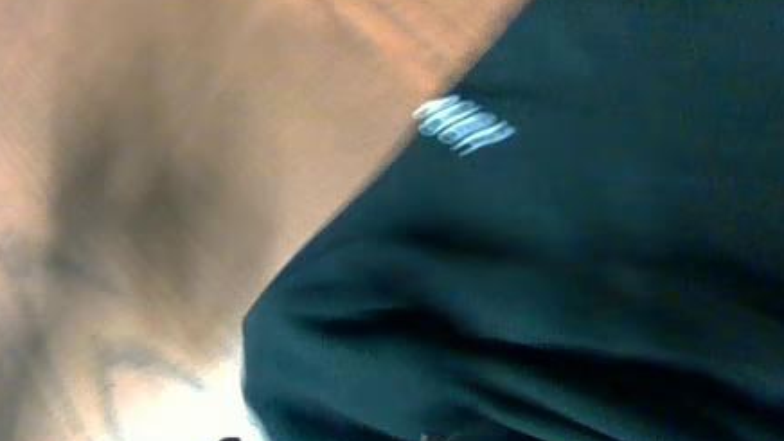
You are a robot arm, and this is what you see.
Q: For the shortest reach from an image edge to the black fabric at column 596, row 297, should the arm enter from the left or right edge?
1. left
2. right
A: 2.
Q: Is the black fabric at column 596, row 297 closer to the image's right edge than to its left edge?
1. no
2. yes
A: 2.
